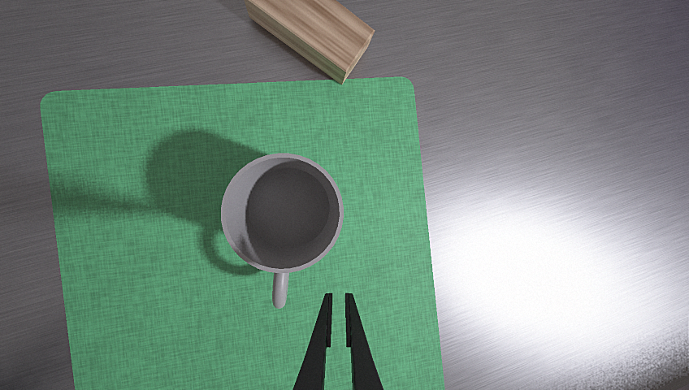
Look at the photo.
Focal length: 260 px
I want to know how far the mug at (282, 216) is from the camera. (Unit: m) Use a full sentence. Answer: In camera coordinates, the mug at (282, 216) has a depth of 0.256 meters.
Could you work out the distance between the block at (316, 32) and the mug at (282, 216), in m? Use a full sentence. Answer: The distance from the block at (316, 32) to the mug at (282, 216) is 0.171 meters.
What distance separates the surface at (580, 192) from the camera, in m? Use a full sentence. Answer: Measured from the camera, the surface at (580, 192) is 0.313 meters away.
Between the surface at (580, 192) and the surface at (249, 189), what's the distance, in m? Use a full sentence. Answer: The direct distance between the surface at (580, 192) and the surface at (249, 189) works out to 0.372 meters.
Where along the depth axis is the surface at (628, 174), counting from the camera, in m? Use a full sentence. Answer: The surface at (628, 174) appears at a camera distance of 0.323 meters.
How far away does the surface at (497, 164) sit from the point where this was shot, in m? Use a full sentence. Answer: The distance between the lens and the surface at (497, 164) is 0.296 meters.
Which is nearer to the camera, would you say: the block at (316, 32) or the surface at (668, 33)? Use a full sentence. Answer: In the comparison between the block at (316, 32) and the surface at (668, 33), the closer to the camera is the block at (316, 32).
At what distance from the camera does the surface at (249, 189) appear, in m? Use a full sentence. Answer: The z-distance from the camera to the surface at (249, 189) is 0.234 meters.
